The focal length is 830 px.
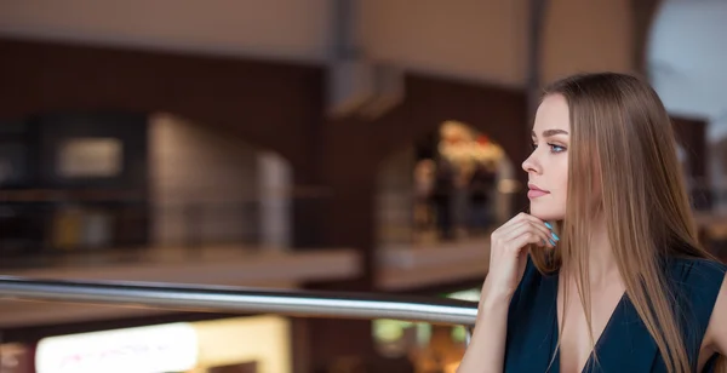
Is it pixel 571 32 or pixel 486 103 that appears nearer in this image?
pixel 571 32

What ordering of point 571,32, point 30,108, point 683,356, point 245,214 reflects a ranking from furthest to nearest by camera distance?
point 245,214
point 30,108
point 571,32
point 683,356

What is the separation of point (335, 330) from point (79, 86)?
4.54m

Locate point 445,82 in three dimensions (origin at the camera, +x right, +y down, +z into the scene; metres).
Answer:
(1.23, -1.56, 12.59)

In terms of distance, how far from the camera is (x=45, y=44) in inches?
352

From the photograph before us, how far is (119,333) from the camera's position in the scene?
9.48 metres

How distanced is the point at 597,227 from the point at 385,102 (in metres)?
9.73

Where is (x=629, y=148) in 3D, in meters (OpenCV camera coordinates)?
(0.37, -0.05, 1.17)

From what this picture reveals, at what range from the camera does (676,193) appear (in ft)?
3.92

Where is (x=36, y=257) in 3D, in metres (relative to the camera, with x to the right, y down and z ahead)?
(-3.48, 0.75, 8.88)

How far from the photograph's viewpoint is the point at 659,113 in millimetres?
1184

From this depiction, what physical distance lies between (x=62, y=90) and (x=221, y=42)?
199 cm

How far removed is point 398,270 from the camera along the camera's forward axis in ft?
39.3

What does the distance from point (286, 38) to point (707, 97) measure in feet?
17.3

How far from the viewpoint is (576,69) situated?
1.40 m

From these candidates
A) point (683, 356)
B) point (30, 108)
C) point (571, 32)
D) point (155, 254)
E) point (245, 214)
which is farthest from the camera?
point (245, 214)

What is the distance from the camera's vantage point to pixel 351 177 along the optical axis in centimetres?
1159

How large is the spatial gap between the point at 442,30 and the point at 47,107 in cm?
538

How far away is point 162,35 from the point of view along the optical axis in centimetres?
971

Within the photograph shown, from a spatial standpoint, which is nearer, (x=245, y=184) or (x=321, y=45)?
(x=321, y=45)

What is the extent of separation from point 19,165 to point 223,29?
16.0ft

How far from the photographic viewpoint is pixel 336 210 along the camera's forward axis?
11.4 meters

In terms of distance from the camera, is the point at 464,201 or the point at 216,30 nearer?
the point at 216,30
